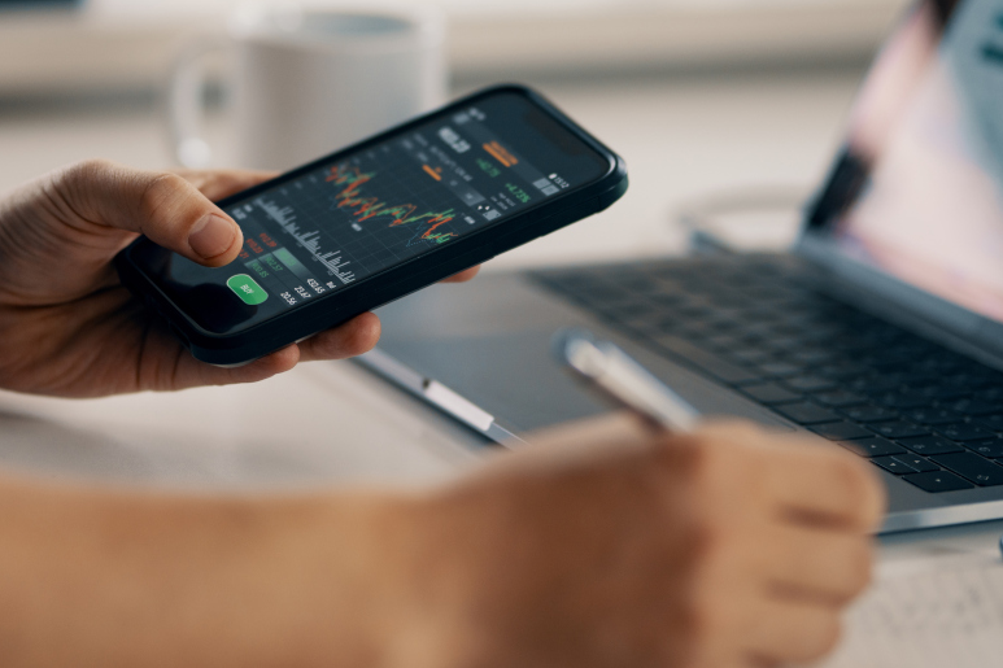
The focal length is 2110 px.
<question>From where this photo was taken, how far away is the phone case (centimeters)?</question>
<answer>62.2 cm</answer>
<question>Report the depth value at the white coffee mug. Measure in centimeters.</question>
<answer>79.7 cm</answer>
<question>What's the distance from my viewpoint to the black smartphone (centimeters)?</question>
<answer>64.8 cm</answer>
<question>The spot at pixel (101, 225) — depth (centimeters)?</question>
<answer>64.0 cm</answer>
